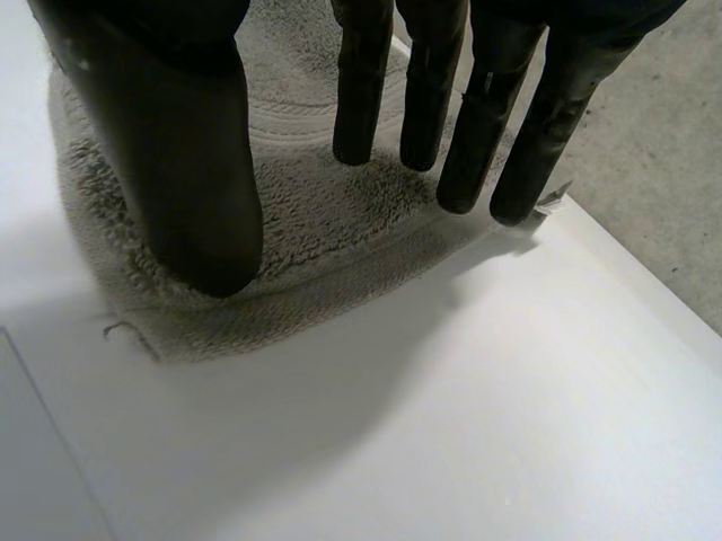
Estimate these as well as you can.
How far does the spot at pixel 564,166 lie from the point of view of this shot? 516 mm.
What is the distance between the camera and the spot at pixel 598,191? 501 mm.
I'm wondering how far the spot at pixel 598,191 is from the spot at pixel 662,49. 150 mm.
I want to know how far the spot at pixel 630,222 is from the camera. 489 mm.
